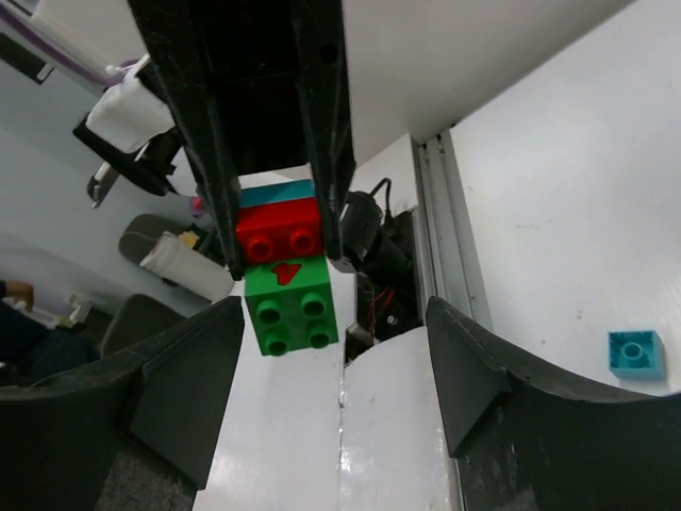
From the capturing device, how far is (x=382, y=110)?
72.4 centimetres

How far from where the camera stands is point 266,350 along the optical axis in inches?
6.26

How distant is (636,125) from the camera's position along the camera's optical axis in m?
0.437

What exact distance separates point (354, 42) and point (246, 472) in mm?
660

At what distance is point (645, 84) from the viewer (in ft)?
1.497

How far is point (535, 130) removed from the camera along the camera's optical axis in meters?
0.540

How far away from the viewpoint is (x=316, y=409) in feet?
1.831

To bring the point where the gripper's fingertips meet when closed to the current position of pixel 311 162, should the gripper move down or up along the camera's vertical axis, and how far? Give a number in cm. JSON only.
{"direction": "up", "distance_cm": 5.5}

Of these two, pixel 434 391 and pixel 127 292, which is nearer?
pixel 434 391

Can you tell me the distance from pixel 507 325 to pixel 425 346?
9.7 cm

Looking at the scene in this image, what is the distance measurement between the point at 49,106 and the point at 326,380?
2.513m

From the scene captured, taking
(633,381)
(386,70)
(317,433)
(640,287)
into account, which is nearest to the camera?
(633,381)

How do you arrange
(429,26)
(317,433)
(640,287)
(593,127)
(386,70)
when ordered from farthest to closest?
(386,70) → (429,26) → (317,433) → (593,127) → (640,287)

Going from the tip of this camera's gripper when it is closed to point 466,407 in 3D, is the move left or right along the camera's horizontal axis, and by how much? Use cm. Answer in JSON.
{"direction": "right", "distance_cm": 3.3}

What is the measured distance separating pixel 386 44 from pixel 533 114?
0.815 ft

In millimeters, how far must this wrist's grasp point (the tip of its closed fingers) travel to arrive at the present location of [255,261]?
37

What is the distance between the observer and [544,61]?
639 millimetres

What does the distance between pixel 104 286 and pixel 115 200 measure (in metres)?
0.535

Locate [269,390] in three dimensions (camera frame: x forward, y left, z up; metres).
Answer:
(0.656, 0.126, -0.217)

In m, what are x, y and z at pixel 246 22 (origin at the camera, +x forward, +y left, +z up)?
(0.177, 0.044, 0.098)

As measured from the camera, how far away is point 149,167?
491mm

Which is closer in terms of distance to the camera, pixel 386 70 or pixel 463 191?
pixel 463 191

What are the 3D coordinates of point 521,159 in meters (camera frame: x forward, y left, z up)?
(0.532, -0.220, 0.119)

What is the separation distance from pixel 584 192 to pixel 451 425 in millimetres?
412

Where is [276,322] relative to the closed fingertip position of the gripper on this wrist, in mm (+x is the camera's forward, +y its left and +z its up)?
(3, 21, -6)

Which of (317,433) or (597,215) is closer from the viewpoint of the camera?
(597,215)

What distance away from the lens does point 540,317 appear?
1.320 ft
